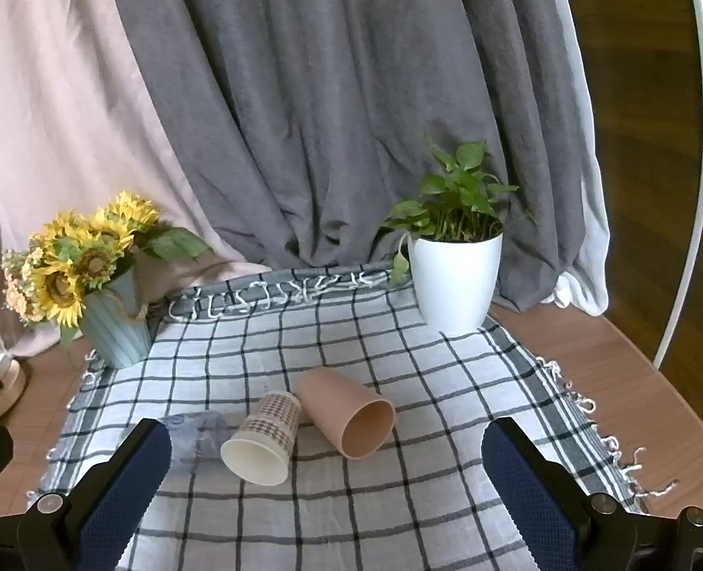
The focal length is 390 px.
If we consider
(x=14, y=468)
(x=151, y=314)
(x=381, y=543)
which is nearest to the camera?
(x=381, y=543)

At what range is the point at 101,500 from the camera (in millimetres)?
61

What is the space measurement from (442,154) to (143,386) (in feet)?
1.853

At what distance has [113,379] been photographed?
0.538 m

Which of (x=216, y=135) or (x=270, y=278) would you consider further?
(x=270, y=278)

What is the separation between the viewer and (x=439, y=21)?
451 millimetres

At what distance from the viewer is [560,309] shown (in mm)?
597

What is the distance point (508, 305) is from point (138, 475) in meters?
0.625

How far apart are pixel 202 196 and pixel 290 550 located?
0.598 m

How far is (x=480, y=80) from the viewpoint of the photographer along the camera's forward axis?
491 millimetres

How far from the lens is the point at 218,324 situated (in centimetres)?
65.9

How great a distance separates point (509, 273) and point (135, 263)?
1.996ft

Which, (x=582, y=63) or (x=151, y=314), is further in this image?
(x=151, y=314)

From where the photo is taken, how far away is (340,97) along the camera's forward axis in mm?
512

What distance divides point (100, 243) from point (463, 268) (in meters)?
0.494

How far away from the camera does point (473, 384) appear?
467 mm

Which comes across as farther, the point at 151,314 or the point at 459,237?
the point at 151,314

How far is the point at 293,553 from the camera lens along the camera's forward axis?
0.291 metres

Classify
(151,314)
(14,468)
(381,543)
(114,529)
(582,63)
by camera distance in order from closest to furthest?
1. (114,529)
2. (381,543)
3. (14,468)
4. (582,63)
5. (151,314)

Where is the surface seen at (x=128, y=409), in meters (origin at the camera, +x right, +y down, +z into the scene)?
(-0.322, 0.177, 0.473)

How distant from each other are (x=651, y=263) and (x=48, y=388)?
1.023m

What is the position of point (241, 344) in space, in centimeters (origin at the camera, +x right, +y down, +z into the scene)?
(-17.6, 9.4, 60.0)

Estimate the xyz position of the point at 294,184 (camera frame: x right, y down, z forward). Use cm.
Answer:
(-9.2, -16.6, 61.7)
